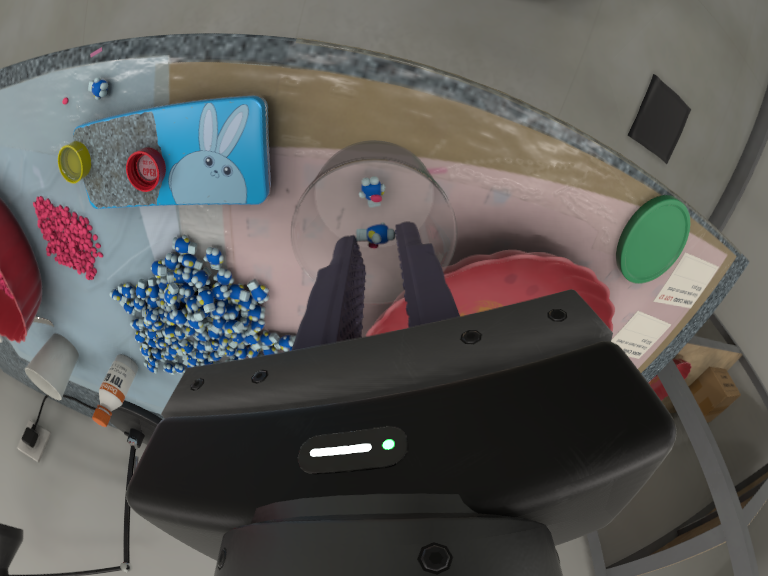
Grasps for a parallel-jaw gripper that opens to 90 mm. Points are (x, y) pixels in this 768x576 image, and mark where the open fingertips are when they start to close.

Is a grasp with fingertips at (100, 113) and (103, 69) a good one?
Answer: No

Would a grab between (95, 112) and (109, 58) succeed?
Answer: No

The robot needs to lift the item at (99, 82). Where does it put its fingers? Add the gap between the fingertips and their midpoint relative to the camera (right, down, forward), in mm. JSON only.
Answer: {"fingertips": [[83, 85], [121, 88]], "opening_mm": 43, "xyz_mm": [-198, -142, 136]}

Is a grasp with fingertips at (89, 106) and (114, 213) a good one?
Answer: No

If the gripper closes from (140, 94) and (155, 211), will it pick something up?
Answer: Yes

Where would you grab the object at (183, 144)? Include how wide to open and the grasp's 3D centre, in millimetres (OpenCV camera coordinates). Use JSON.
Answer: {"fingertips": [[149, 91], [169, 210]], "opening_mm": 90, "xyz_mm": [-155, -92, 173]}

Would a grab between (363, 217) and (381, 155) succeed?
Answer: Yes

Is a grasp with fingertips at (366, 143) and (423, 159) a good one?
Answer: No

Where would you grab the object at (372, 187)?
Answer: [[344, 180], [399, 194]]

